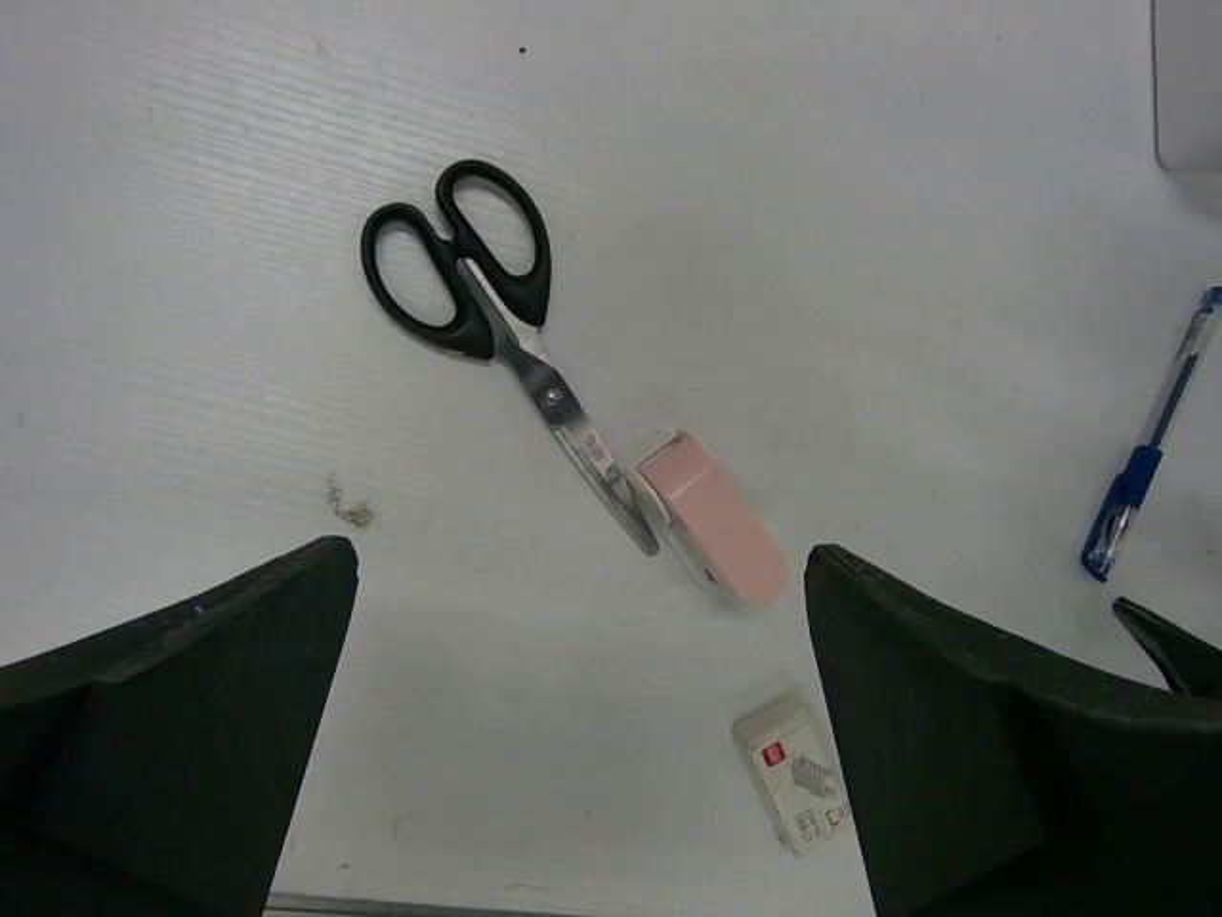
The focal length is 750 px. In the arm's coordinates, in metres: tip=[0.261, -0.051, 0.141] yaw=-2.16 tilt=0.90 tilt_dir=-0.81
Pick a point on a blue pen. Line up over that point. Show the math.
Blue pen: pixel (1131, 486)
Going straight down, the gripper lands at: (495, 511)
Gap right in the picture ≈ 0.284 m
Gap up in the picture ≈ 0.009 m
Picture right, in the arm's axes = (cos(yaw), sin(yaw)) = (cos(-2.16), sin(-2.16)) = (-0.556, -0.831)
Picture up, in the arm's axes = (-sin(yaw), cos(yaw)) = (0.831, -0.556)
Move = gap right × picture right + gap up × picture up = 0.284 × (-0.556, -0.831) + 0.009 × (0.831, -0.556) = (-0.150, -0.241) m
Goal = tip + move = (0.261, -0.051) + (-0.150, -0.241) = (0.111, -0.292) m
Distance to move = √((-0.150)² + (-0.241)²) = 0.284 m
Lined up already (within 0.02 m)? 0.284 ≥ 0.02, so no
